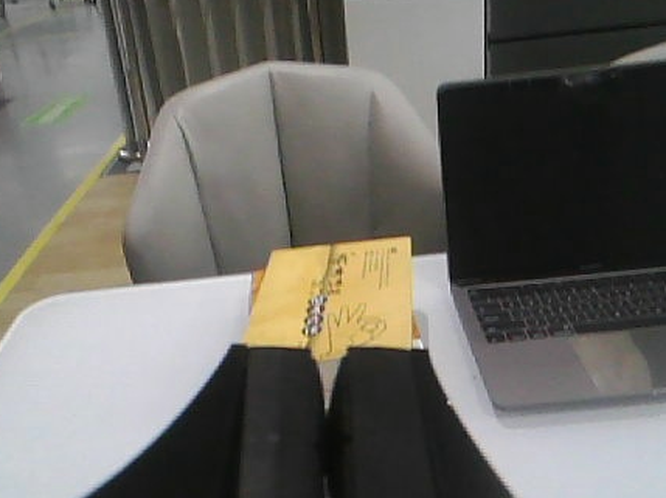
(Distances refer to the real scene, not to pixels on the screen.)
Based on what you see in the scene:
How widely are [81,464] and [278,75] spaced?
2.289 ft

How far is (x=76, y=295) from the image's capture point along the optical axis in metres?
0.883

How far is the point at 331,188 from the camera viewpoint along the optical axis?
1.156m

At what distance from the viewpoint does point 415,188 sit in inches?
43.17

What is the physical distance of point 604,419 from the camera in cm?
60.3

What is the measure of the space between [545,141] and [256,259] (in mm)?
526

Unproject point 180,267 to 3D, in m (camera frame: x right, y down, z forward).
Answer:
(-0.214, 0.026, 1.071)

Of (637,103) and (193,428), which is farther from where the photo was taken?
(637,103)

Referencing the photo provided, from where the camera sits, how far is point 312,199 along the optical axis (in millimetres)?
1165

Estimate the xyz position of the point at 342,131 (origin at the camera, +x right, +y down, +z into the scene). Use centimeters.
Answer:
(1.4, -17.7, 113.5)

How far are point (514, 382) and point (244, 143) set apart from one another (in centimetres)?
62.3

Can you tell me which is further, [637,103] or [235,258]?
[235,258]

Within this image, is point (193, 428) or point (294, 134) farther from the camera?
point (294, 134)

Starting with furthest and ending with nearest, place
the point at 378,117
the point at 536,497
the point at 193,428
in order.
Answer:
1. the point at 378,117
2. the point at 536,497
3. the point at 193,428

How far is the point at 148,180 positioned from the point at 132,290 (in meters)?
0.233

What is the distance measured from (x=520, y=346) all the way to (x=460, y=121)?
9.02 inches

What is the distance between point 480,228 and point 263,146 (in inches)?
18.03

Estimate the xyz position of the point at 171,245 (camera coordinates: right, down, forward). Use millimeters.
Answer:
(-225, -4, 1059)

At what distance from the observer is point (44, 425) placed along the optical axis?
2.170 ft

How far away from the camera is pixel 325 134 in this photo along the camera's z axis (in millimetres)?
1140

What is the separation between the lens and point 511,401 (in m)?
0.620

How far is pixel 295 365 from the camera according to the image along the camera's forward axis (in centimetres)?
11.0

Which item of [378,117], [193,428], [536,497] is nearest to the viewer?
[193,428]
